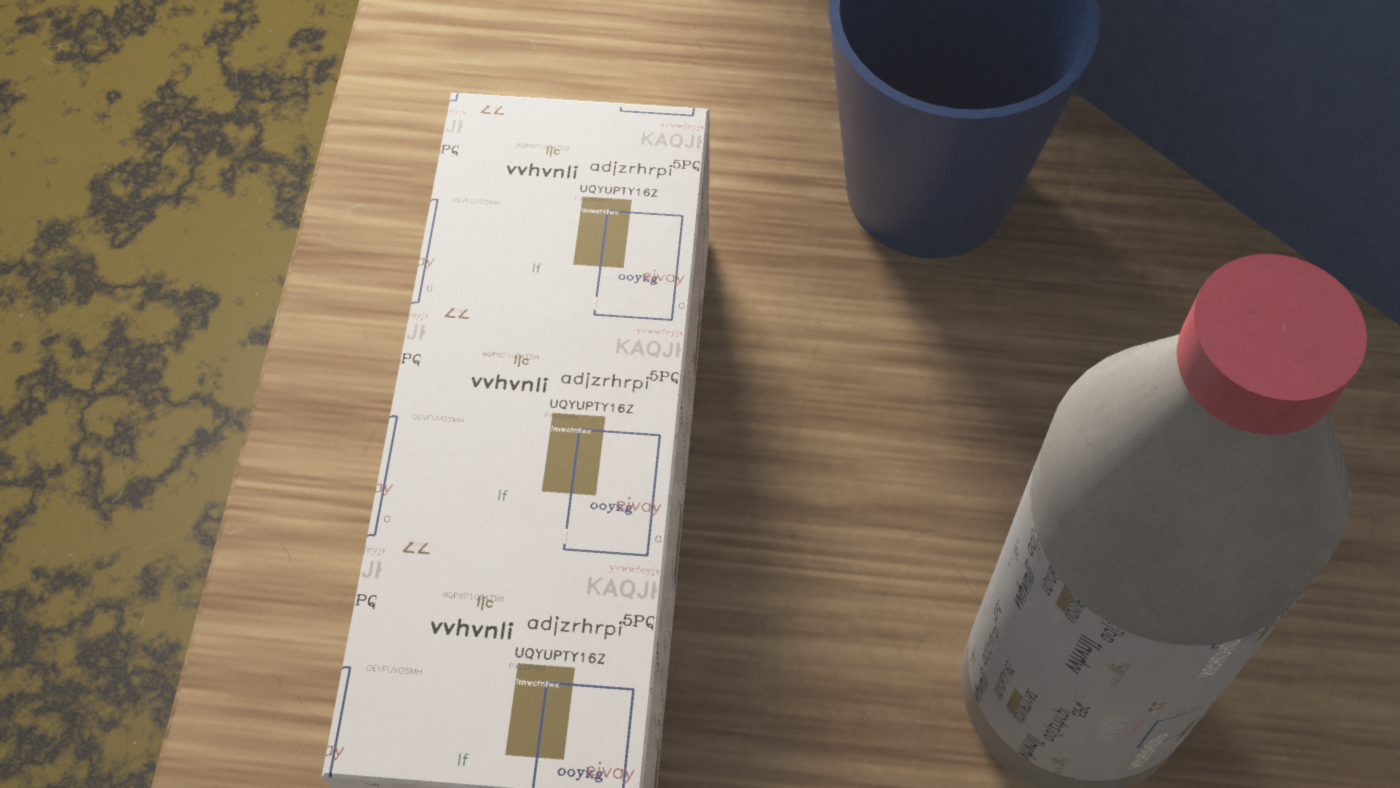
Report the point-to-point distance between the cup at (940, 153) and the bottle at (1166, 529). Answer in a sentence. As the crow flies, the cup at (940, 153) to the bottle at (1166, 529) is 17.4 cm.
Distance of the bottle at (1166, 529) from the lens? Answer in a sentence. The bottle at (1166, 529) lies at roughly 33.0 cm from the camera.
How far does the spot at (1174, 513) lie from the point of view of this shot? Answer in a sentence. Relative to the camera, the spot at (1174, 513) sits at a depth of 32.8 cm.
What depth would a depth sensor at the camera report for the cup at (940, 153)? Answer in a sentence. The camera's distance to the cup at (940, 153) comes out to 47.6 cm.
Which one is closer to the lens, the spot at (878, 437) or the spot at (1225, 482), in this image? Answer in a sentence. Between the spot at (1225, 482) and the spot at (878, 437), the nearer to the camera turns out to be the spot at (1225, 482).
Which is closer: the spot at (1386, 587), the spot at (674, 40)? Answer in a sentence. From the camera's viewpoint, the closer of the spot at (1386, 587) and the spot at (674, 40) is the spot at (1386, 587).
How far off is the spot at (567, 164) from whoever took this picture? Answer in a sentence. Along the camera's viewing axis, the spot at (567, 164) is 47.3 cm out.
